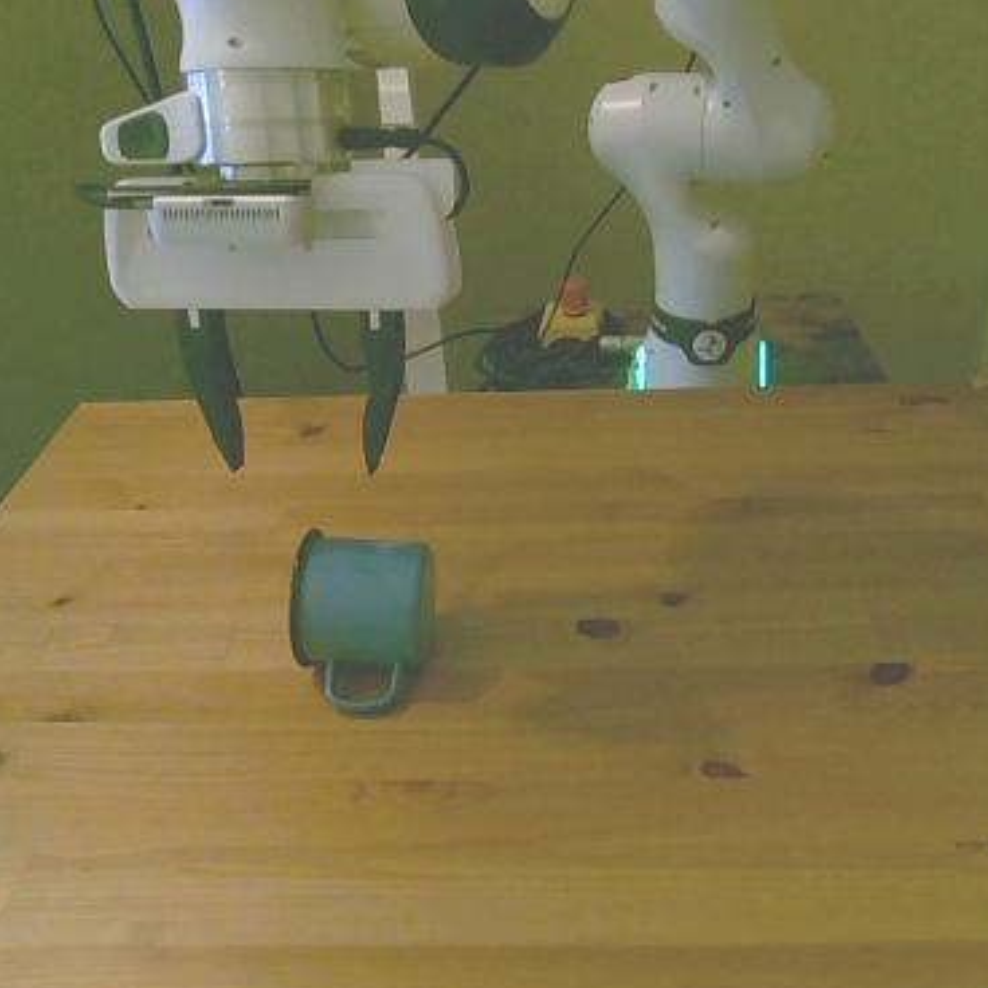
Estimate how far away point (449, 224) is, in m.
0.578
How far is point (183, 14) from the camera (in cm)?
53.1
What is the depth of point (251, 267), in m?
0.581
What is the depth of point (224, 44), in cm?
52.1
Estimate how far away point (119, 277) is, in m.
0.595
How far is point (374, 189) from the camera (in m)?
0.555
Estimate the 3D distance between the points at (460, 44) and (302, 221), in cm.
12.6
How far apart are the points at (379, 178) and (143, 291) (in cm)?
15.7
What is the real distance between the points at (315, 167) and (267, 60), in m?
0.059
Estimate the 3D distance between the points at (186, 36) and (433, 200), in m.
0.148
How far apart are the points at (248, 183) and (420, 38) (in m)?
0.120
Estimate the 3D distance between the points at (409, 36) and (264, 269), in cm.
14.9
